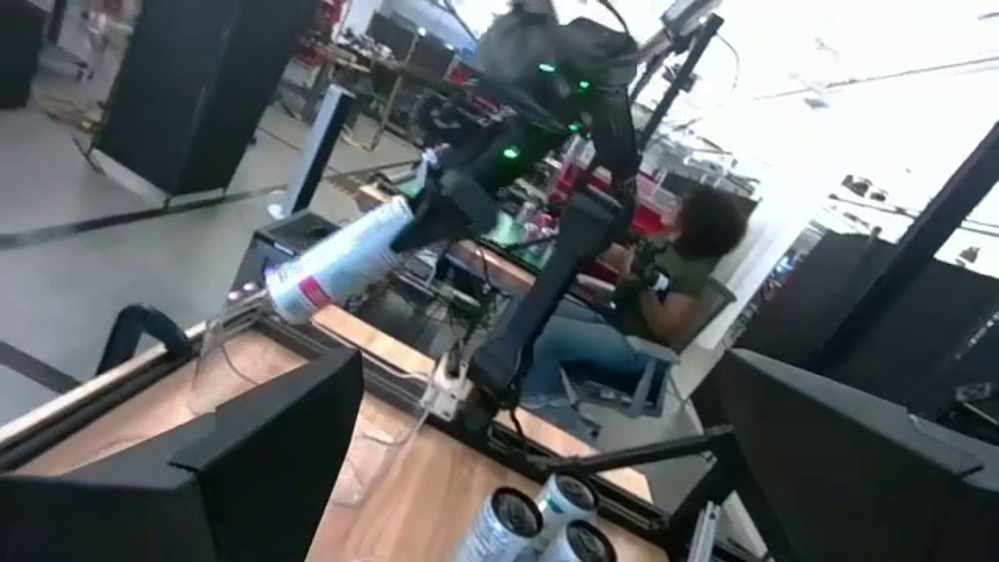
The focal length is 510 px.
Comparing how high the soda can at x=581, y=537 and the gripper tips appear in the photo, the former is lower.
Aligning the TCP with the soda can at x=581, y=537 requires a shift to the right.
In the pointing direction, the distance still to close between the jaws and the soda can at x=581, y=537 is 0.258 meters.
